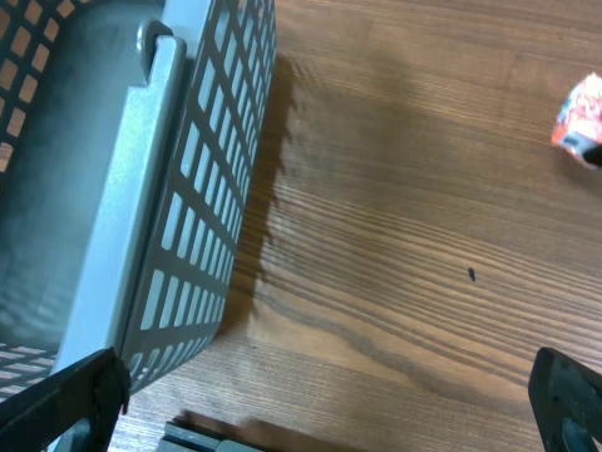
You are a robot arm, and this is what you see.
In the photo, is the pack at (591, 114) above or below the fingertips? above
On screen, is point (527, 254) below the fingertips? no
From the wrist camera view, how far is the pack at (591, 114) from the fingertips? approx. 371 mm
